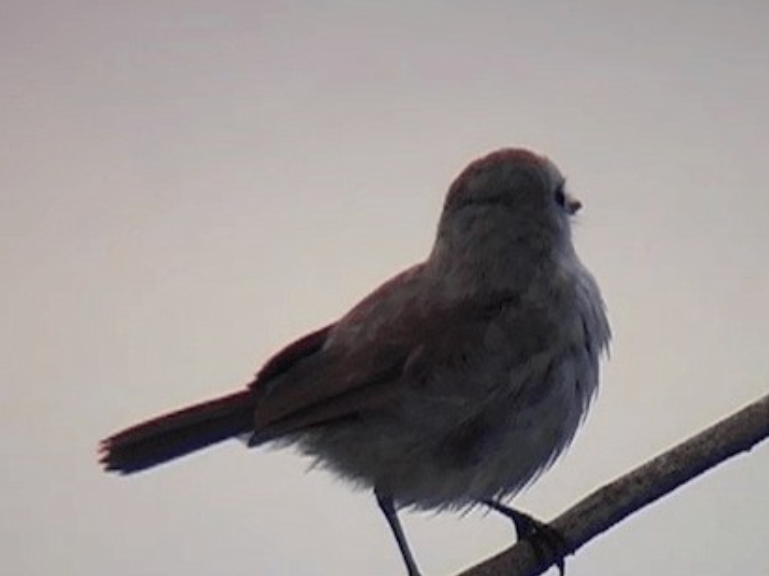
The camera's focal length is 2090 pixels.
Depth of the bird at pixel (433, 365) from the viewer? Report lengths in m. about 0.446 m
Tell me how far into the scene point (511, 352) sits, measured from the camera. Report lengths in m. about 0.449 m
How far is point (457, 290) from me, looking through this camera? Report lengths in m. about 0.458 m
How far does the camera sit from point (554, 249)? Report lengths in m. about 0.467 m
From the camera's point of view, is point (464, 238) more than 0.2 m away? yes
Distance between the bird at pixel (433, 365) and point (464, 238) please
Report lengths in m. about 0.036 m
Using depth, how far is point (511, 352) from point (554, 249)? Report lengths in m. about 0.031 m
